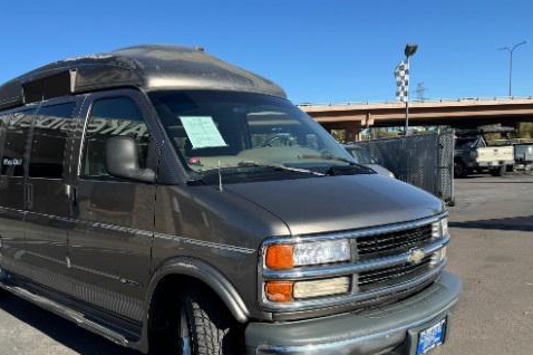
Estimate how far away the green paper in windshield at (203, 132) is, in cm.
370.7
